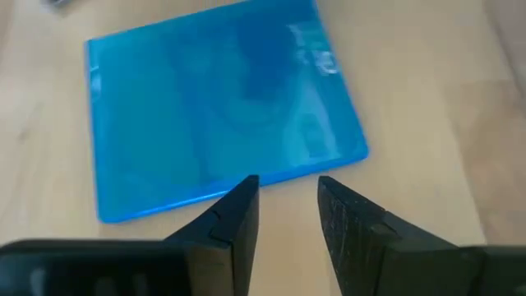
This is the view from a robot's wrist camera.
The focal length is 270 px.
Should the TCP slide left or right to align with the blue case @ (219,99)?
=> Left!
Along the direction of approach, how far does the blue case lie ahead of the tips?
=> That'd be 0.076 m.
Check the wrist cam and decide if the hand goes up or down to aim at the blue case.
=> It has to go up to point at the blue case.
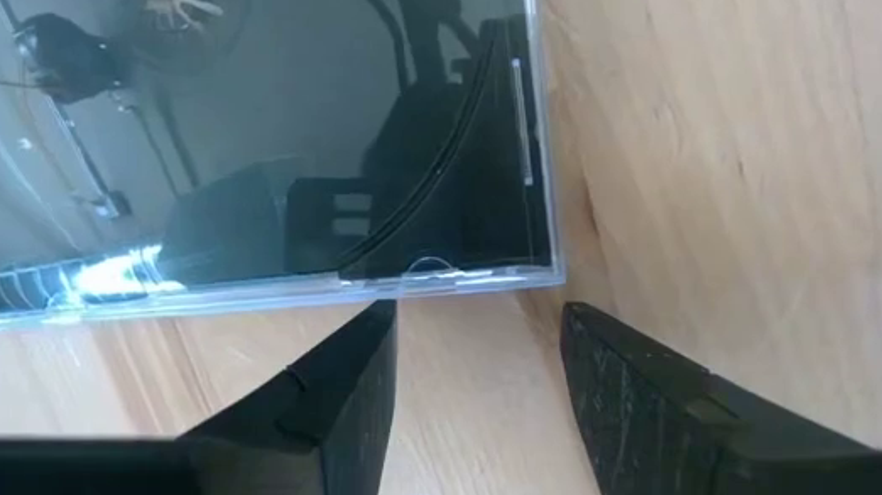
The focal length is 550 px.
Should the TCP slide left or right to align with the case?
=> Left!
Along the direction of approach, how far does the case lie ahead of the tips?
=> That'd be 0.014 m.
Check the wrist cam and decide if the hand goes up or down to aim at the case.
=> It has to go up to point at the case.
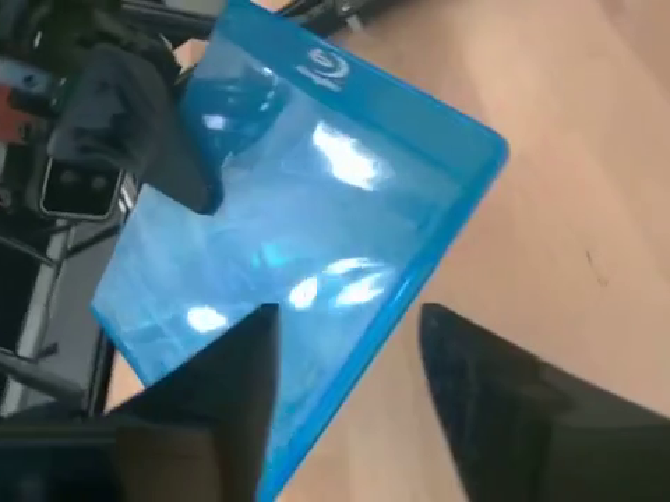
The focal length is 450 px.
Along the direction of approach, how far does the blue case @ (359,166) lie ahead of the tips?
=> That'd be 0.056 m.
Check the wrist cam and decide if the hand goes up or down to aim at the blue case.
=> It has to go up to point at the blue case.
